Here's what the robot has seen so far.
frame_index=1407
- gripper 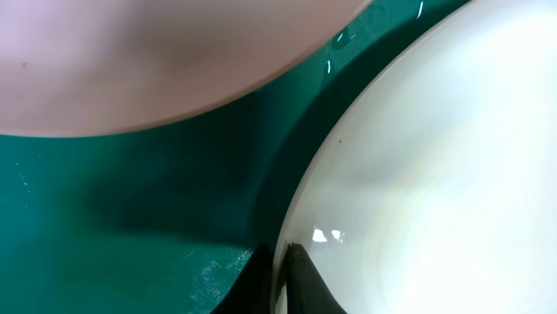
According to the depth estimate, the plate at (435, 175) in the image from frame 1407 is 9.7 cm from the camera.
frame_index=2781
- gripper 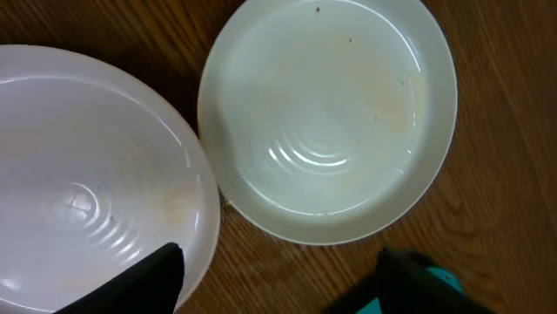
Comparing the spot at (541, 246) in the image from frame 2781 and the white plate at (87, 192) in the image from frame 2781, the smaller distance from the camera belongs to the white plate at (87, 192) in the image from frame 2781.
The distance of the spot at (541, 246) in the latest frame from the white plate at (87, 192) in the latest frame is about 44.3 cm.
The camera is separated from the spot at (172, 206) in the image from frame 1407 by 9.5 cm.
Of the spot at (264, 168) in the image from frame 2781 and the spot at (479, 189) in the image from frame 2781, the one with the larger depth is the spot at (479, 189) in the image from frame 2781.
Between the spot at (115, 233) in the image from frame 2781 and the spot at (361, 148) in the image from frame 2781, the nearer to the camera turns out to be the spot at (115, 233) in the image from frame 2781.
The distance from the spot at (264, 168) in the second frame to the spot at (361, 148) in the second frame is 7.9 cm.
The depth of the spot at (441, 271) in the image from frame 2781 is 25.5 cm.
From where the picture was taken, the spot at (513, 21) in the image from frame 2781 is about 24.7 cm away.
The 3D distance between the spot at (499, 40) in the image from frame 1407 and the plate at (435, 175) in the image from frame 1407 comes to 4.5 cm.
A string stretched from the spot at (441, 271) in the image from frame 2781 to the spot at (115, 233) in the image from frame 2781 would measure 27.3 cm.
